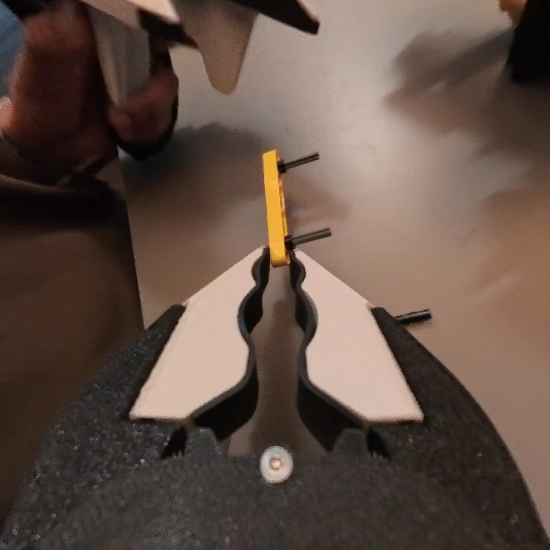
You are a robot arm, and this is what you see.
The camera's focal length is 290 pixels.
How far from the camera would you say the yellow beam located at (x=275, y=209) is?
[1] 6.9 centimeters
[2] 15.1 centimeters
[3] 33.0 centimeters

[2] 15.1 centimeters

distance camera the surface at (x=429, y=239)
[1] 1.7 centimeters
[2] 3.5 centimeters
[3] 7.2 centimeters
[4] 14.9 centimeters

[4] 14.9 centimeters

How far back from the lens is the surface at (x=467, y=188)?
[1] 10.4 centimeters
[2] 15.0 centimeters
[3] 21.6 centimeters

[2] 15.0 centimeters

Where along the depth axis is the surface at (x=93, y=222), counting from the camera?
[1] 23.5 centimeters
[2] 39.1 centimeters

[1] 23.5 centimeters

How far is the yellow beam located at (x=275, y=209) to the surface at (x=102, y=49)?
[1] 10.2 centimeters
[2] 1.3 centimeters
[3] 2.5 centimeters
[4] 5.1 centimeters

[1] 10.2 centimeters

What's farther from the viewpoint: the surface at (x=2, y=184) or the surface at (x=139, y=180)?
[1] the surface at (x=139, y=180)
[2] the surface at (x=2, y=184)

[1] the surface at (x=139, y=180)

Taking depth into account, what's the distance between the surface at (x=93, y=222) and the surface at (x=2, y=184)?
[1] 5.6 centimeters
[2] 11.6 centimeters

[1] 5.6 centimeters

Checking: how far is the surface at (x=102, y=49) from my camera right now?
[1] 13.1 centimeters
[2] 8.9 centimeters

[1] 13.1 centimeters

